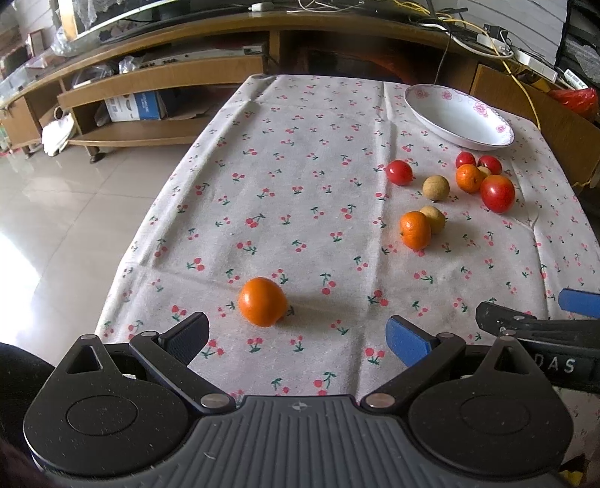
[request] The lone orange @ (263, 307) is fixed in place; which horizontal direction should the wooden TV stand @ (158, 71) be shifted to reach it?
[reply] right
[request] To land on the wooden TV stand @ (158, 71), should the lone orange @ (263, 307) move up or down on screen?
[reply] up
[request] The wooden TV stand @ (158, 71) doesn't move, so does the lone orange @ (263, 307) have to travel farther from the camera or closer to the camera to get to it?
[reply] farther
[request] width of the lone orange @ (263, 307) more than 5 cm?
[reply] no
